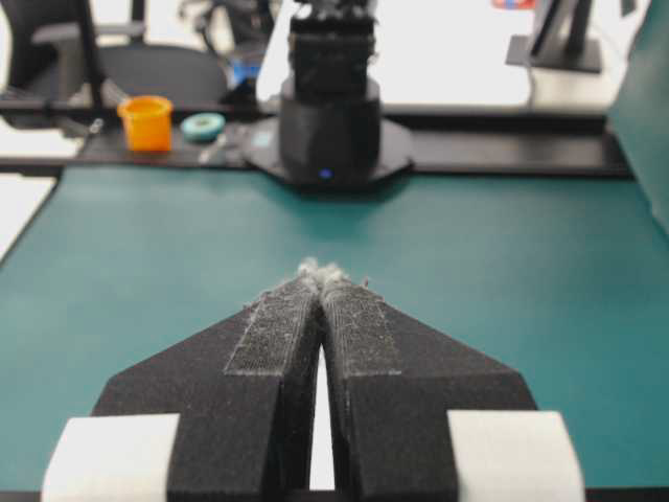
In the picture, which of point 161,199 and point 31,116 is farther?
point 31,116

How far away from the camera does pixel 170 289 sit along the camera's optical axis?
0.632 metres

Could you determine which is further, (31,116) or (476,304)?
(31,116)

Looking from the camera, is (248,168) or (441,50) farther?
(441,50)

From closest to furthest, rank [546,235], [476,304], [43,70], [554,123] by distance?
[476,304]
[546,235]
[554,123]
[43,70]

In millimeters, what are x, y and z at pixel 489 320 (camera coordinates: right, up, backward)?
(141, -53, -603)

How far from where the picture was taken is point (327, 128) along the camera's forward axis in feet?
2.525

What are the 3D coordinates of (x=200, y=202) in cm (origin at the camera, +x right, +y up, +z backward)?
(-14.8, 6.7, -77.4)

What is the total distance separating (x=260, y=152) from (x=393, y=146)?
0.166 metres

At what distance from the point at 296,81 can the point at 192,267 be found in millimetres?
248

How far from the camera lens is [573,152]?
2.951 ft

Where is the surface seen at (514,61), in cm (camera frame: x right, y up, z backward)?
(33.7, 36.5, -124.3)

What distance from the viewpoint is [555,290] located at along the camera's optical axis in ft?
2.109

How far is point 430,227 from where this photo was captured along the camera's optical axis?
28.99 inches

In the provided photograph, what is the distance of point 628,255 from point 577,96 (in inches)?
19.39

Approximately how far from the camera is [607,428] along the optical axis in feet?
1.641

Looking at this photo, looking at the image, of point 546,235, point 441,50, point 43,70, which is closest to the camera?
point 546,235

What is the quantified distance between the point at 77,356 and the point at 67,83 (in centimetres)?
116.3

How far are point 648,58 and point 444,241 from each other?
34.4 cm

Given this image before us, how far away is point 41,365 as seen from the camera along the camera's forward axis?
0.545 metres

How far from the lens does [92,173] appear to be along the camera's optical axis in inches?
32.68

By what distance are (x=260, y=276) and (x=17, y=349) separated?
220 millimetres

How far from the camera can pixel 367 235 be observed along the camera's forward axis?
0.719 metres
